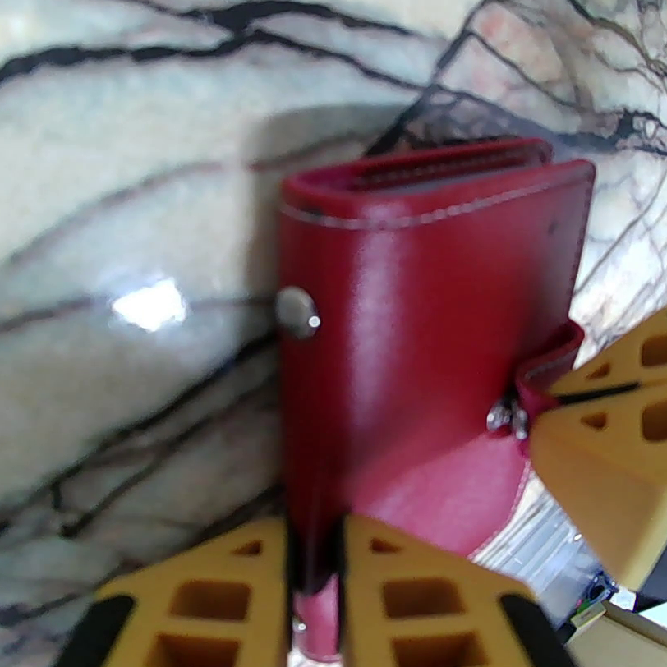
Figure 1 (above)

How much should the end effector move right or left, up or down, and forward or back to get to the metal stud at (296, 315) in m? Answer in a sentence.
The fingertips need to go 0.003 m right, 0.046 m up and 0.003 m back.

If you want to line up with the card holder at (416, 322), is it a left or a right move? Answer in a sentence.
Pretty sure it's right.

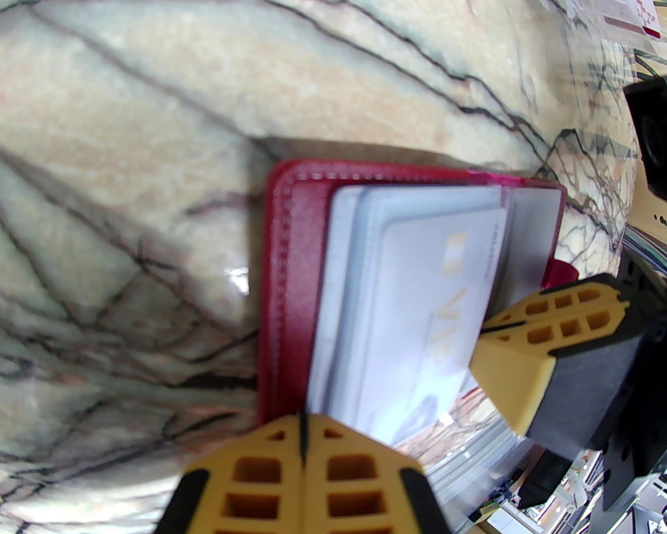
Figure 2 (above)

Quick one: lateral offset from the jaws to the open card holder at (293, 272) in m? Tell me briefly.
Close to 0.003 m right.

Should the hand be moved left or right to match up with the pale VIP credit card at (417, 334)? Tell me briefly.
Right, no doubt.

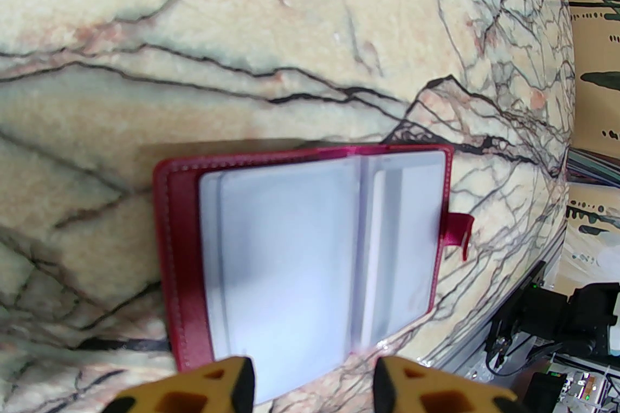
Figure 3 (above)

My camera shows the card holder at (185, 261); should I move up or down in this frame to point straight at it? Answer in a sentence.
That's a move up.

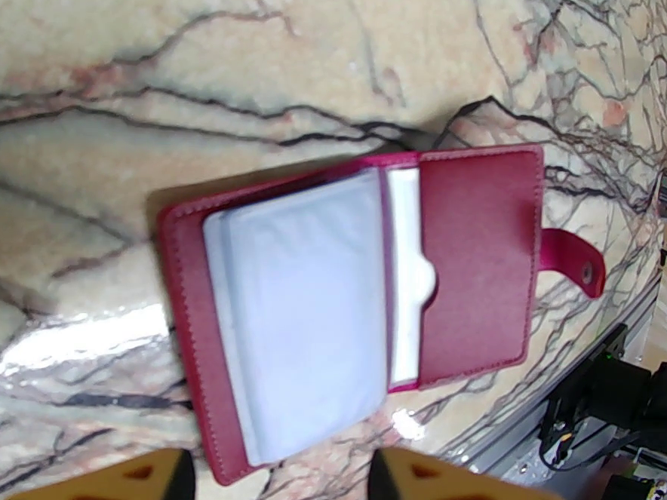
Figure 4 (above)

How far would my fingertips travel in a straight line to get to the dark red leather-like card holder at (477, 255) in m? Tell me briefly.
0.138 m, roughly.

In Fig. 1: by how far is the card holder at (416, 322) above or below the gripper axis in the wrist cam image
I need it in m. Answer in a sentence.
The card holder at (416, 322) is 0.041 m up.

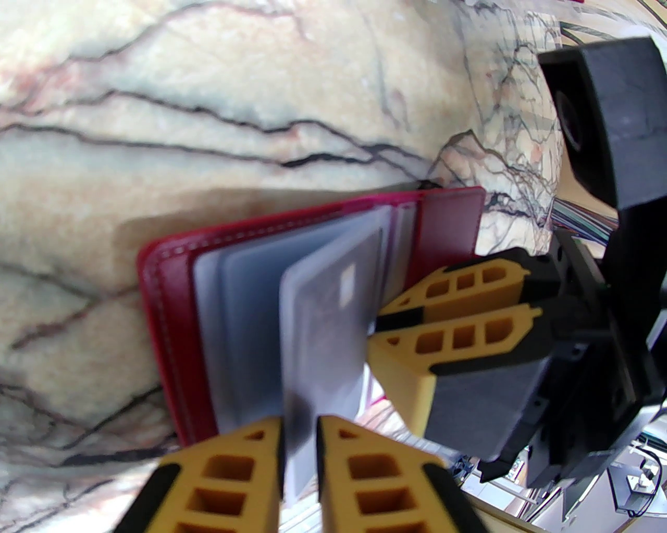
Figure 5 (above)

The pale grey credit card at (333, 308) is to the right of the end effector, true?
yes

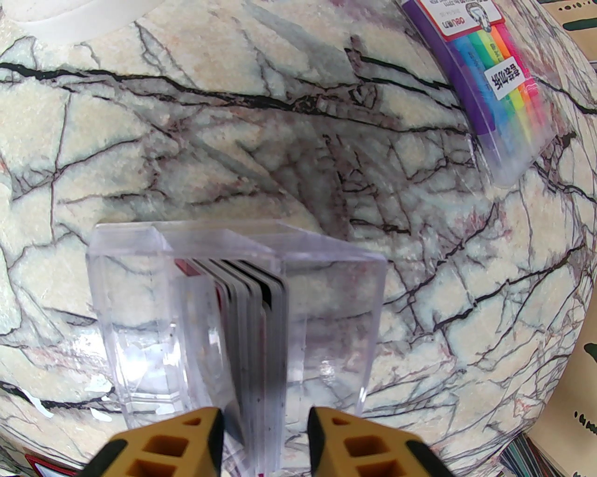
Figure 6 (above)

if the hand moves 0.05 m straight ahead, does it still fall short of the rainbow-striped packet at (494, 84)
yes

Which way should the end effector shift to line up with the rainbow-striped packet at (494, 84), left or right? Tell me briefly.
Right, as far as I can tell.

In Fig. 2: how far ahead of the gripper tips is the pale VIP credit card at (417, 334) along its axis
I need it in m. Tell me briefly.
0.008 m or so.

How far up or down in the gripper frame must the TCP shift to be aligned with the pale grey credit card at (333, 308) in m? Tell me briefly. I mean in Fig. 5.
A correction of 0.029 m up.

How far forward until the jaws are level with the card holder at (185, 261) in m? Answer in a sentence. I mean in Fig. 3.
It's 0.021 m.

